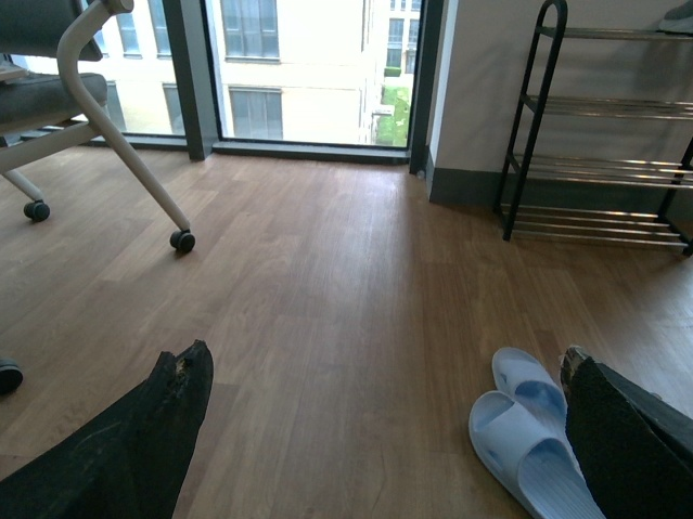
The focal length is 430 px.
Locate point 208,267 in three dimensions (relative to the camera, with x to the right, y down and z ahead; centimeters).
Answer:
(-32.0, 1.8, 100.4)

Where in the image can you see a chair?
(41,98)

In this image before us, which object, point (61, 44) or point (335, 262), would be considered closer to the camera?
point (61, 44)

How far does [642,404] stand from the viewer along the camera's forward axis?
0.253ft

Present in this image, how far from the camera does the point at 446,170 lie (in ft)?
4.305

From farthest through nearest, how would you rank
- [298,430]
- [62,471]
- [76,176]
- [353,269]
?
[76,176] → [353,269] → [298,430] → [62,471]

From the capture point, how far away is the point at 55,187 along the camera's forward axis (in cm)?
138.1

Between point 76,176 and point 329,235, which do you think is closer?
point 329,235

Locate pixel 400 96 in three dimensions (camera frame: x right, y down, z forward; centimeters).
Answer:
(21.7, -65.0, 173.5)

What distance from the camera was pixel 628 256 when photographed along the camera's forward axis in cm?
106.9

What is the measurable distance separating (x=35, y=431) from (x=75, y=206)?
2.732 feet

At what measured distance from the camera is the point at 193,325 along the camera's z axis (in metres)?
0.833

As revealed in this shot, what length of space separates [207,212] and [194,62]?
0.644 metres

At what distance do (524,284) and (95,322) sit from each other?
0.899 meters

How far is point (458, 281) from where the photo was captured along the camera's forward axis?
97.0 cm

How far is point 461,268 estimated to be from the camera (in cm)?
101.8

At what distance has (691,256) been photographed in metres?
1.069

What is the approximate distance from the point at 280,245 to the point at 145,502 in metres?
1.034
